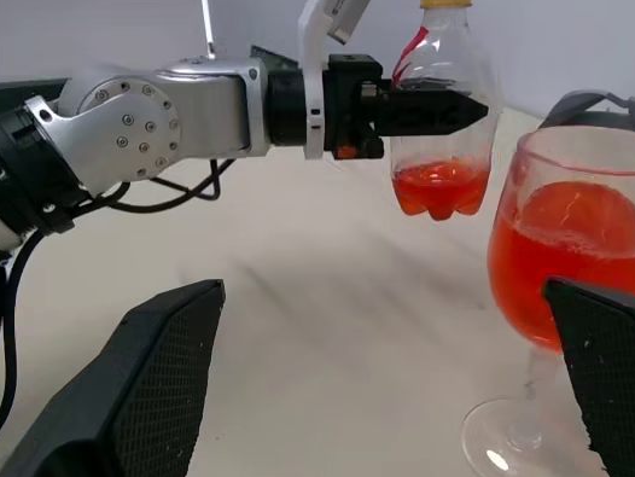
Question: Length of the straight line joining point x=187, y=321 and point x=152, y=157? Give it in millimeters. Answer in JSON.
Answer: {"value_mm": 207}

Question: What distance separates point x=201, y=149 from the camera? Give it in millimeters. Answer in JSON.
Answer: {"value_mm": 285}

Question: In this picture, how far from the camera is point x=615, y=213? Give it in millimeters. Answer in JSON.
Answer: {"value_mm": 177}

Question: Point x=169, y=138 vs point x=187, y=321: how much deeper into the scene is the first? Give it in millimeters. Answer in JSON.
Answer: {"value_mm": 186}

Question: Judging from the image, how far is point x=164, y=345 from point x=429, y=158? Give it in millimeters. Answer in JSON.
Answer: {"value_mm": 269}

